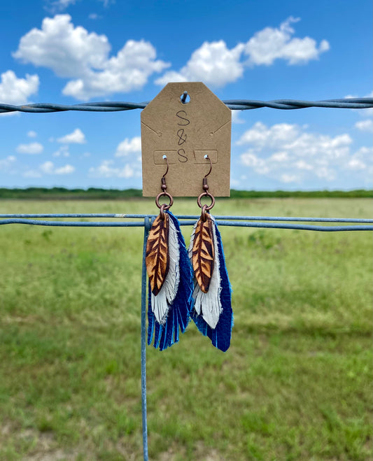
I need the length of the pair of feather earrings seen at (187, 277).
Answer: 10.7 cm.
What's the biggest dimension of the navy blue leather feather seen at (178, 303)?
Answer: 7.2 cm.
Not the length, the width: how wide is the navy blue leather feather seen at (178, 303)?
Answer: 2.5 cm.
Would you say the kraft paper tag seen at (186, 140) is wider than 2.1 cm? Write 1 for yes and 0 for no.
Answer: 1
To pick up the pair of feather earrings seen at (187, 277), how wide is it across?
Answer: 4.2 cm.
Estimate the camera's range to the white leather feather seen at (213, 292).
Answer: 26.4 cm.
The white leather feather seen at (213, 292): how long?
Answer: 6.1 cm.
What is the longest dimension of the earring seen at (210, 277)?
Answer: 10.4 cm.
